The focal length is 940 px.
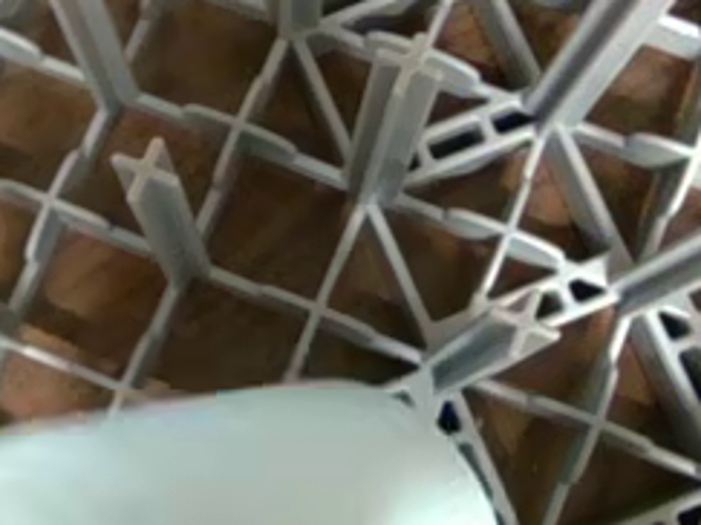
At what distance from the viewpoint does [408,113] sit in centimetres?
19.3

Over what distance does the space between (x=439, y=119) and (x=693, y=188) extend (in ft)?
0.231

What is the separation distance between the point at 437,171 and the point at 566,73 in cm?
4.1

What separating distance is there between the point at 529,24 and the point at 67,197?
136 mm

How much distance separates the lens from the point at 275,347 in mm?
253

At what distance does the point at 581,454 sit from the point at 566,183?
7.2 centimetres

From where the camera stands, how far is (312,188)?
259 millimetres

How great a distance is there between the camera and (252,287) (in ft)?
0.798

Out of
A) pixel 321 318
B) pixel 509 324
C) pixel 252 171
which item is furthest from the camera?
pixel 252 171

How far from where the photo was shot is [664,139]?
25.1 cm

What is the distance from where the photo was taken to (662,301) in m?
0.233

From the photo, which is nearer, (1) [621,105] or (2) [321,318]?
(2) [321,318]

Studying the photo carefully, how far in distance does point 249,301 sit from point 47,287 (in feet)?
0.186

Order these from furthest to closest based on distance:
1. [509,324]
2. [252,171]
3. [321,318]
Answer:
[252,171] > [321,318] > [509,324]

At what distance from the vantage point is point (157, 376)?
249mm

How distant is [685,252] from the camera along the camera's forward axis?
20.9 cm

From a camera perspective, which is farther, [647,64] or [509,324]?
[647,64]

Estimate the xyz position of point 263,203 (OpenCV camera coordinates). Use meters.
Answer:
(-0.024, -0.016, 0.258)

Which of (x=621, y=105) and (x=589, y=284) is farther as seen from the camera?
(x=621, y=105)

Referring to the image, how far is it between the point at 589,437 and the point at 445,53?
107 mm

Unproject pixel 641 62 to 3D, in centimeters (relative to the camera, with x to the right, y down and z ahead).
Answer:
(7.9, -5.4, 27.3)

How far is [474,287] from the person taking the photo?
0.840ft

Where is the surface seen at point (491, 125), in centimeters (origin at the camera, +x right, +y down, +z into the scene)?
(3.7, -3.6, 26.2)
